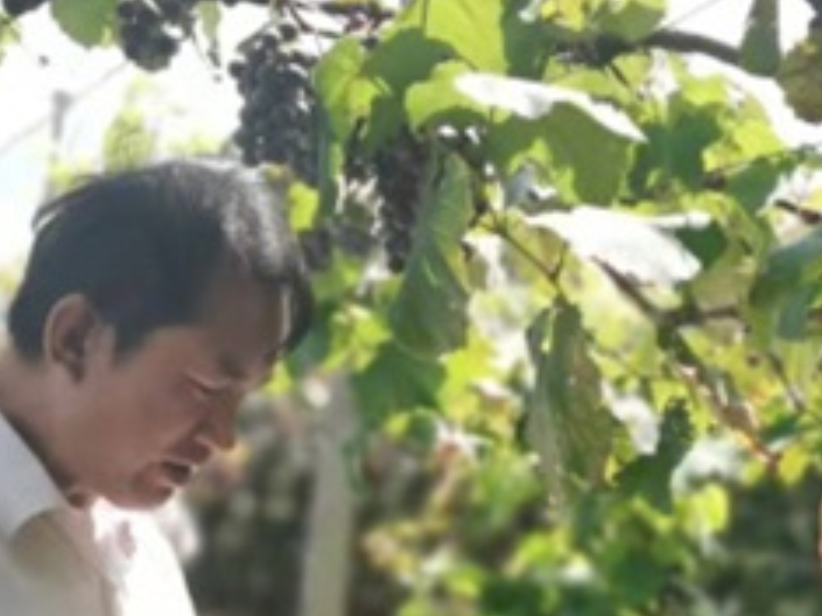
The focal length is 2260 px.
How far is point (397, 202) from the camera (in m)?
2.141
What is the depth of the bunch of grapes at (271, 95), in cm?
212.3
